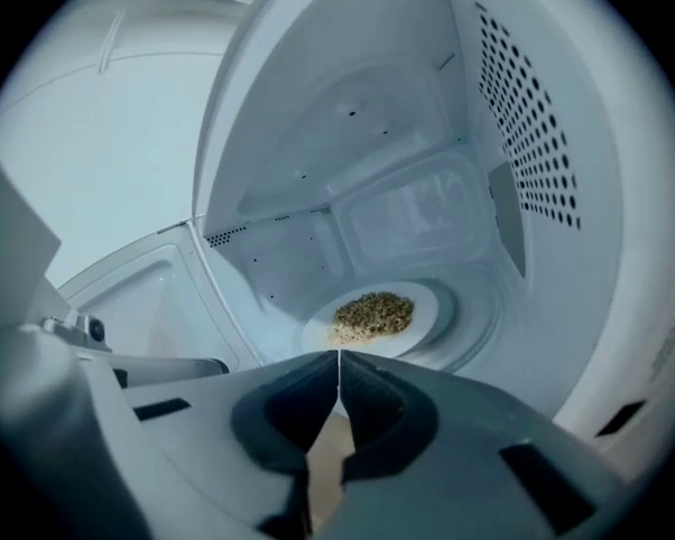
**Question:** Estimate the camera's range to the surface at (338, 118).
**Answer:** 10 centimeters.

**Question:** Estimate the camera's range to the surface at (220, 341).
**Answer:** 19 centimeters.

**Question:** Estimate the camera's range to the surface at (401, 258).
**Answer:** 31 centimeters.

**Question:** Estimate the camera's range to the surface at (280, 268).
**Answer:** 27 centimeters.

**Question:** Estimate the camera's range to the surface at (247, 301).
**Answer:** 22 centimeters.

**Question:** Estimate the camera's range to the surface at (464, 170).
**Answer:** 18 centimeters.

